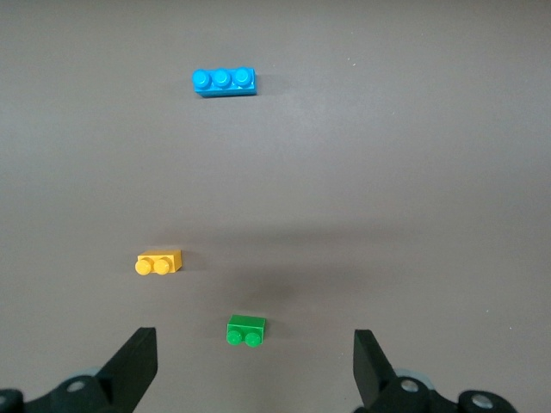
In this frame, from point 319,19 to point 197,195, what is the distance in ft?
1.15

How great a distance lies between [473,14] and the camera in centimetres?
51.8

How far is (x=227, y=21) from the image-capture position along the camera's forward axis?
0.54 m

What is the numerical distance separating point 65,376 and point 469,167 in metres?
0.83

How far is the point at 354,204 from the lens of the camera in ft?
1.87

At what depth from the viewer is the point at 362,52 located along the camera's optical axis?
533 mm

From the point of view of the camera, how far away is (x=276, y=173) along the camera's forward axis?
56.8cm

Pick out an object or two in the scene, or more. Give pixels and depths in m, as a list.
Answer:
- green brick (245, 329): 0.569 m
- yellow block (159, 261): 0.548 m

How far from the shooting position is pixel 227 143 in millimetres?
564

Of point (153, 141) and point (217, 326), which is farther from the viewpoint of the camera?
point (217, 326)

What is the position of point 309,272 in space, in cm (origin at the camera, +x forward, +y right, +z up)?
(59.0, 5.5, -11.0)

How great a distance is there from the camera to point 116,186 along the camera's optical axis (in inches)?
22.90

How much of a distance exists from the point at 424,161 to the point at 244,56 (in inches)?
13.53

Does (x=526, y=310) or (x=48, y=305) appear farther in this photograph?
(x=48, y=305)

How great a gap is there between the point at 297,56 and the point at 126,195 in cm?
37.6

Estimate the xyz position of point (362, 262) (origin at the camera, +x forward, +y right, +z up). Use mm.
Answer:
(584, 148, -92)

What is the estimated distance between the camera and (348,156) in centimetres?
55.8

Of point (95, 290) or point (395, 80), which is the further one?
point (95, 290)
